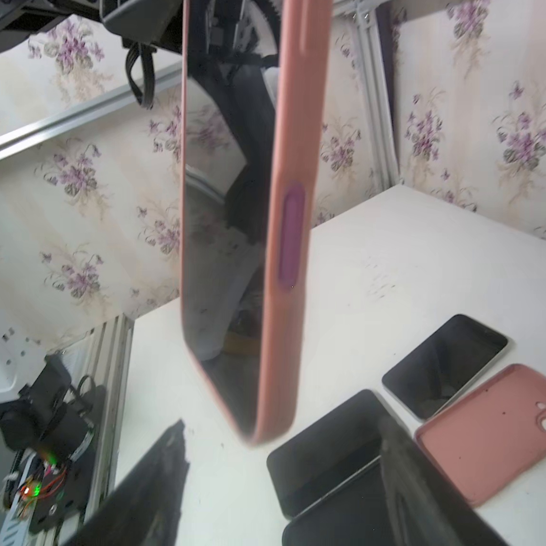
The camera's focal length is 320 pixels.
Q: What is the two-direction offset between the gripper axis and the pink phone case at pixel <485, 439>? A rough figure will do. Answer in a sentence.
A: You'd move 8 inches right and 8 inches down.
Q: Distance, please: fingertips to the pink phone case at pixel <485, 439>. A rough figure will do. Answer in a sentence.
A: That's about 13 inches.
